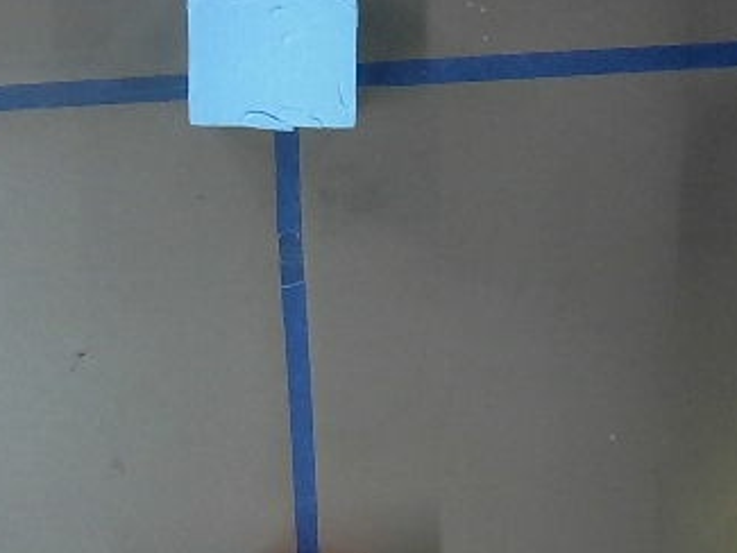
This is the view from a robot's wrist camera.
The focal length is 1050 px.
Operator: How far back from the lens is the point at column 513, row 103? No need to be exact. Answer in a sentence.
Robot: The point at column 513, row 103 sits 440 mm from the camera.
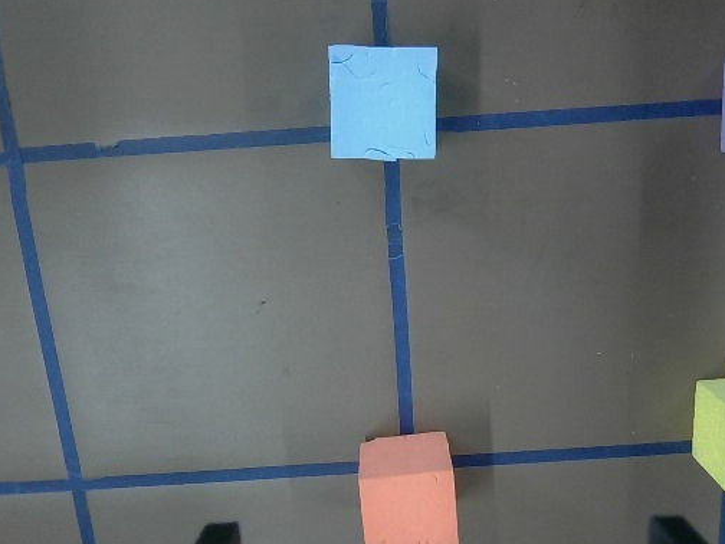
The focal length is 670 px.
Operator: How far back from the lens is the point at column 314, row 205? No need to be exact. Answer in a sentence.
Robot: The point at column 314, row 205 sits 445 mm from the camera.
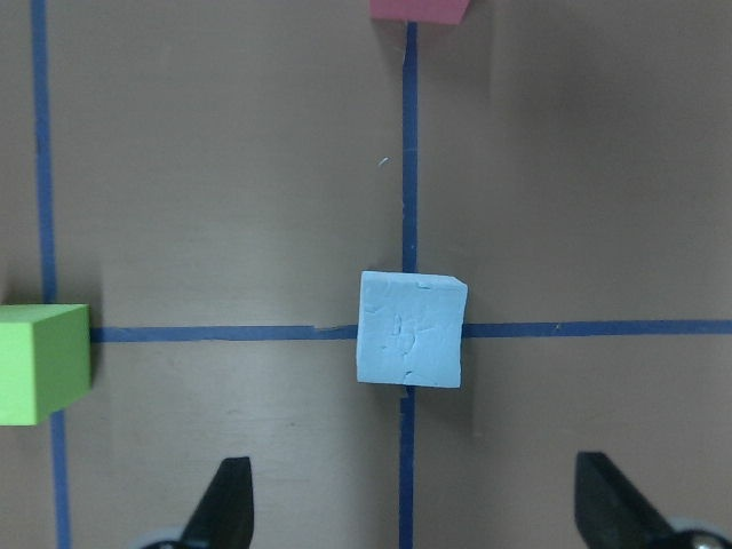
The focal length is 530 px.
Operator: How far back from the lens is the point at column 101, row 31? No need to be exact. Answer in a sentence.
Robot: The point at column 101, row 31 sits 339 mm from the camera.
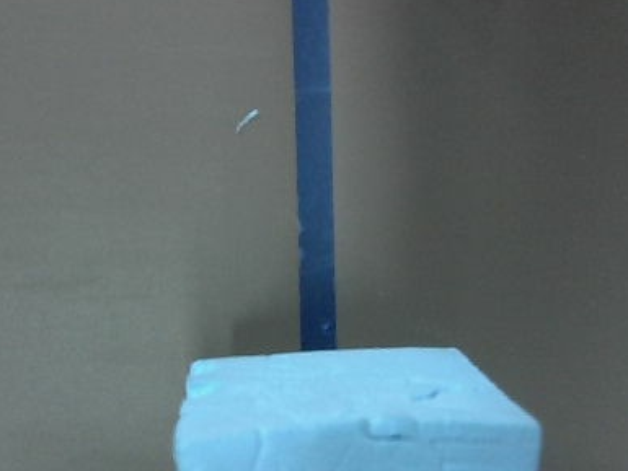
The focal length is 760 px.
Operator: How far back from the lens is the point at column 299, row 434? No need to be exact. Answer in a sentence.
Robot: The point at column 299, row 434 sits 123 mm from the camera.
